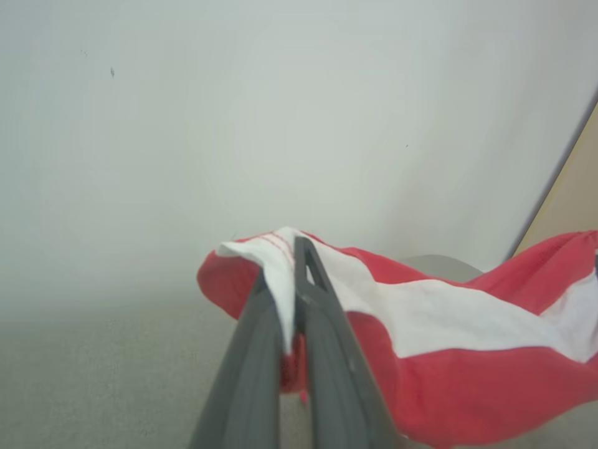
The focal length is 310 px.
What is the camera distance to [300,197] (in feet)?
1.949

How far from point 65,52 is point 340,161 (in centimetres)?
45.7

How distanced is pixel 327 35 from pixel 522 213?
103.4cm

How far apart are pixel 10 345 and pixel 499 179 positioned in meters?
1.170

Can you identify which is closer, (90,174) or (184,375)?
(184,375)

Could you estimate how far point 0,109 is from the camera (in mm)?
310

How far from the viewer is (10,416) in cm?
20.2

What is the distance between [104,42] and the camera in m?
0.343

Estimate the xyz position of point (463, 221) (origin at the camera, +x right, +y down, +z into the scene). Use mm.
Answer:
(504, -10, 954)

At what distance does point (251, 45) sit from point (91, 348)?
0.438m

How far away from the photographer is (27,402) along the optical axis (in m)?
0.216

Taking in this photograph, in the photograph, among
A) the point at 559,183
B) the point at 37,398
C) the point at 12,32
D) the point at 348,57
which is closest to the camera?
the point at 37,398

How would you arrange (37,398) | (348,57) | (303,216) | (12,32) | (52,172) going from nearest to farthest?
(37,398) → (12,32) → (52,172) → (348,57) → (303,216)

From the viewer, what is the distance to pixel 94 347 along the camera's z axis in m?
0.288

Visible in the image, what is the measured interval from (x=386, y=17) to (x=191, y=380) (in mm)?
634

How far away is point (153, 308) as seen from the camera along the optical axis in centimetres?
50.3

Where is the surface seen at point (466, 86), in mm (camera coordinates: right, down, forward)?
(386, -316, 724)

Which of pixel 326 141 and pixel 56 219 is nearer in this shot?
pixel 56 219

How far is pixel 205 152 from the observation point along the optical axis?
459mm

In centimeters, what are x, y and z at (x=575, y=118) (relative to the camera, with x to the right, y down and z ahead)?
(91.2, -35.0, 102.7)

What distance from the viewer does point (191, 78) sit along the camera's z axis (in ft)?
1.347

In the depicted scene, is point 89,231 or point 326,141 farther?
point 326,141

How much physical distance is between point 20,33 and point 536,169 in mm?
1355
